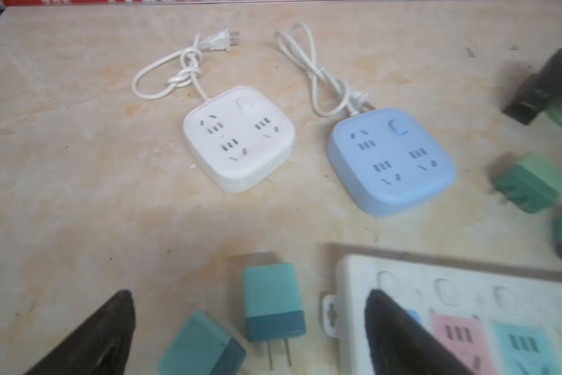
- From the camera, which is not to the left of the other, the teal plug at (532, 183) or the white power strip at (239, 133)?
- the teal plug
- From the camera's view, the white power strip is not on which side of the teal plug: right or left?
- right
